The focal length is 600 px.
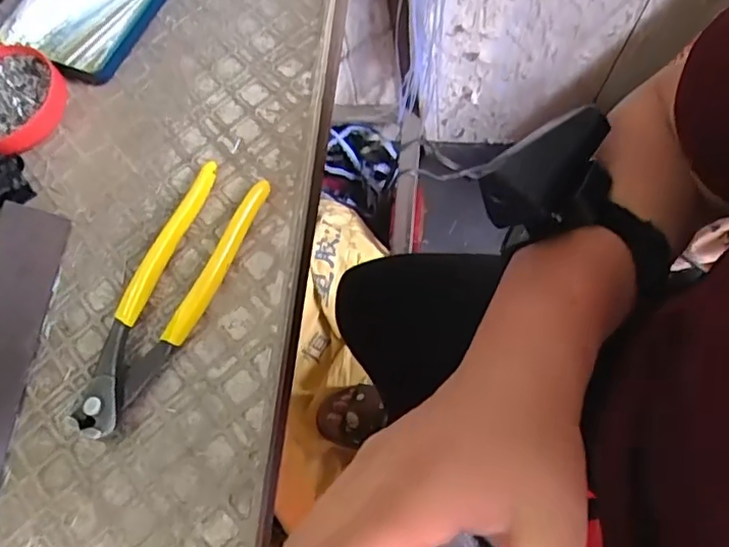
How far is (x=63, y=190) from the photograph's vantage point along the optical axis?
40.1 cm

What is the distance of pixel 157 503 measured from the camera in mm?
310

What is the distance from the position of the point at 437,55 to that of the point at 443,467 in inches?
39.74

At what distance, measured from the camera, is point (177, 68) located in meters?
0.427

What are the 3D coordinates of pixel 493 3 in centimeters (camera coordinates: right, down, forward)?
(20.7, -42.6, 94.6)

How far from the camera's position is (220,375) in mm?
331

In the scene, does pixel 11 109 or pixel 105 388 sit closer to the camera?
pixel 105 388

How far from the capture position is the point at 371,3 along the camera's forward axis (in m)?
1.025

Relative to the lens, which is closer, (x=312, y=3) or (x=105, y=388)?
(x=105, y=388)

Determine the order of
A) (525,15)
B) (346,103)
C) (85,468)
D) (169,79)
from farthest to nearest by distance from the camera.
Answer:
(346,103)
(525,15)
(169,79)
(85,468)

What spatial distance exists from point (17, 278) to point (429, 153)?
0.955 m

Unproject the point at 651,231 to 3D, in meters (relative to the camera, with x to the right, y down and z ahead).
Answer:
(0.140, -0.021, 0.284)

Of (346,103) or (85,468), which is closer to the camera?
(85,468)

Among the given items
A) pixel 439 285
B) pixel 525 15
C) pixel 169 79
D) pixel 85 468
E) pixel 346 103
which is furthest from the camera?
pixel 346 103

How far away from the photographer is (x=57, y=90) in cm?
42.4

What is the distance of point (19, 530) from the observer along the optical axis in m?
0.316

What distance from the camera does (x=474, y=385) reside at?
227 mm

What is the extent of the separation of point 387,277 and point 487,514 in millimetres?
405

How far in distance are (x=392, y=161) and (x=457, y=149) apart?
15.0 cm

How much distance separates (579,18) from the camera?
932 millimetres

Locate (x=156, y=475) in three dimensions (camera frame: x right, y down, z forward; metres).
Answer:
(-0.107, 0.105, 0.316)

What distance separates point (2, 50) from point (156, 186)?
162 mm

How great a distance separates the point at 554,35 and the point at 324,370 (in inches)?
26.76
